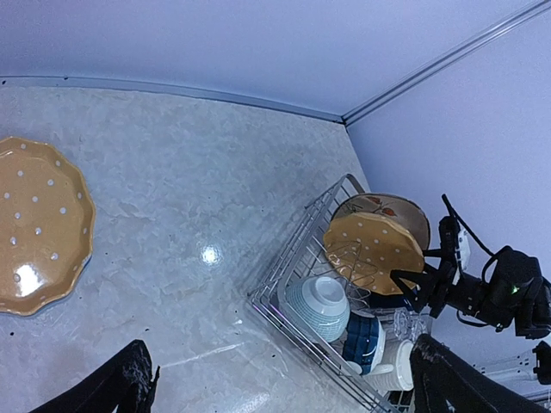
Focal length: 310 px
I'm aiming for the plate @ <46, 211>: left or right from here?
Answer:
Left.
what depth is the plate @ <46, 211> at
Report lengths in inches. No need to be exact.
Answer:
Roughly 11in.
